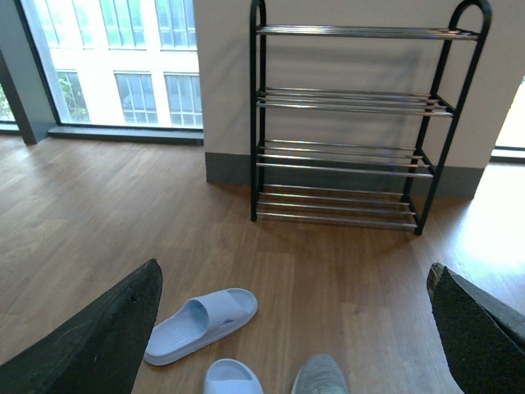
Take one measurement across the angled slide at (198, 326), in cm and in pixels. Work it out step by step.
Physical span ≈ 9.2 cm
Edges: (187, 302), (207, 344)
Span in pixels = √((207 - 187)² + (344 - 302)²) = 47 px
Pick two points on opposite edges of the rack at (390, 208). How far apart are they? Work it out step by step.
Physical span ≈ 46.9 cm
Edges: (250, 117), (459, 117)
Span in pixels = 459 - 250 = 209 px
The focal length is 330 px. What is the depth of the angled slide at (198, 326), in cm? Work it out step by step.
Distance = focal length × physical span / span in pixels = 330 × 9.2 / 47 = 64.6 cm
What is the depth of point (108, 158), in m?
1.353
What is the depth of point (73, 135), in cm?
154.4
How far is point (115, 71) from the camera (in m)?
1.494
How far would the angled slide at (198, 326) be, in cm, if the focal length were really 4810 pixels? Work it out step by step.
Distance = focal length × physical span / span in pixels = 4810 × 9.2 / 47 = 941.5 cm
